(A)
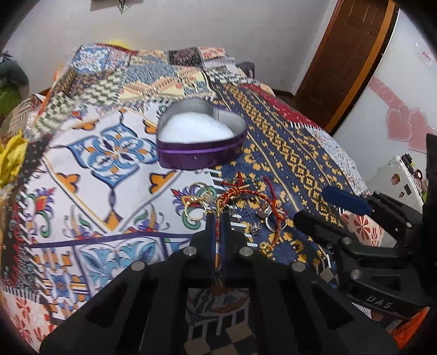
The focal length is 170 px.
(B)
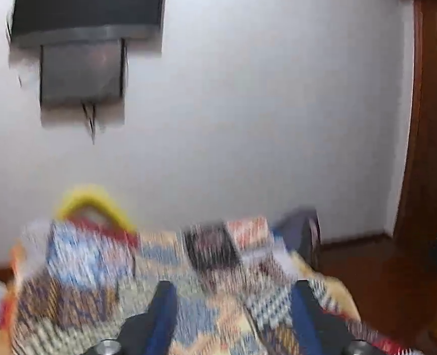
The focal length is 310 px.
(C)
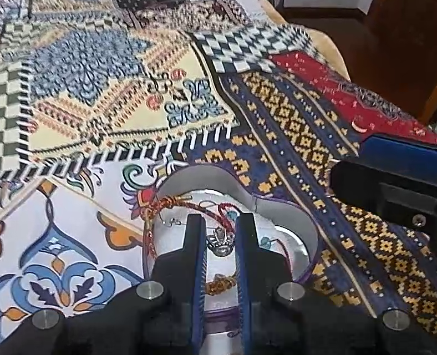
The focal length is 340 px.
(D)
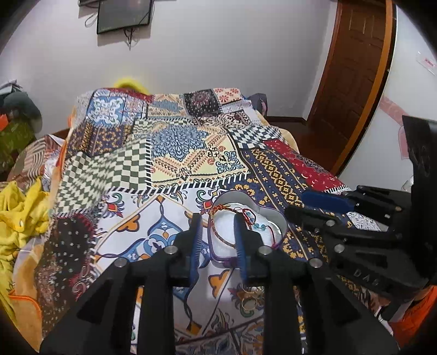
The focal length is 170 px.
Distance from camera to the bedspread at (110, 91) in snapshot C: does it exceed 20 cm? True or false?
True

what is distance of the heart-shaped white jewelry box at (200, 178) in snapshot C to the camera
From the look of it, the heart-shaped white jewelry box at (200, 178) in snapshot C is 21.1 cm from the camera.

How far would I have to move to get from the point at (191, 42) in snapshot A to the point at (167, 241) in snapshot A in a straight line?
The Euclidean distance from the point at (191, 42) in snapshot A to the point at (167, 241) in snapshot A measures 150.5 cm.

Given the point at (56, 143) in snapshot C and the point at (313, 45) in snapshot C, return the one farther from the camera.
For the point at (56, 143) in snapshot C versus the point at (313, 45) in snapshot C, the deeper object is the point at (313, 45) in snapshot C.

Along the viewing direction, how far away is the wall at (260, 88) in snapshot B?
The wall at (260, 88) in snapshot B sits 160.4 cm from the camera.

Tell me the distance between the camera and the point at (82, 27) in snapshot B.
Seen from the camera, the point at (82, 27) in snapshot B lies at a depth of 119.7 cm.

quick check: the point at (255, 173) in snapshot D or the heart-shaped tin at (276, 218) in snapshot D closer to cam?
In the comparison between the point at (255, 173) in snapshot D and the heart-shaped tin at (276, 218) in snapshot D, the closer to the camera is the heart-shaped tin at (276, 218) in snapshot D.

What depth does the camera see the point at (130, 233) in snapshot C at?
The point at (130, 233) in snapshot C lies at roughly 21.3 cm from the camera.

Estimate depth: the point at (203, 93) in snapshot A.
The z-distance from the camera to the point at (203, 93) in snapshot A is 27.0 cm.

